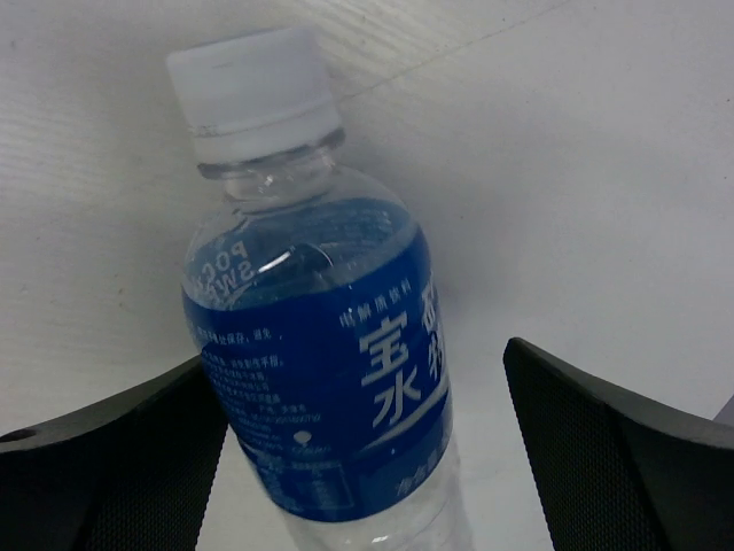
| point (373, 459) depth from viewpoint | 4 inches |
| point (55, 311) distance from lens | 5 inches |
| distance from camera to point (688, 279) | 8 inches |
